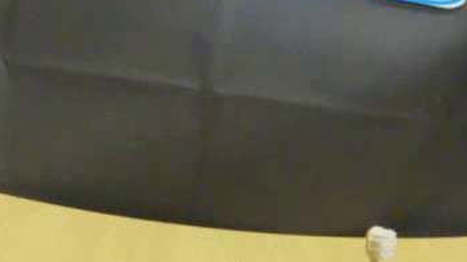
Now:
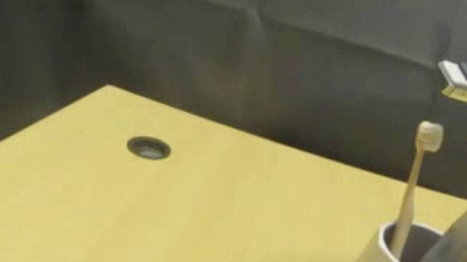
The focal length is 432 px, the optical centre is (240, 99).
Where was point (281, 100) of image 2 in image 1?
[42, 151]
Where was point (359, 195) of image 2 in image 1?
[123, 251]
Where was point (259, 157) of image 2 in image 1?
[7, 220]
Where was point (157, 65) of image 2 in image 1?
out of view
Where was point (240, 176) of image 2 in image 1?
out of view
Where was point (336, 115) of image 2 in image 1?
[104, 159]
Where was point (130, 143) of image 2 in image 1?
out of view
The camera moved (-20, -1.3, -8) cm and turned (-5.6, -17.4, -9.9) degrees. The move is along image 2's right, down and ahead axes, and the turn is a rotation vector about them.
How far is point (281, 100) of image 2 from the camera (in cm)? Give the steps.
Same point in image 1: (42, 151)
Lens distortion: too large to triangulate
Depth ≈ 81.5 cm
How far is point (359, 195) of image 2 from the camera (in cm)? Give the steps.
Same point in image 1: (123, 251)
Lens distortion: too large to triangulate
Depth ≈ 62.6 cm
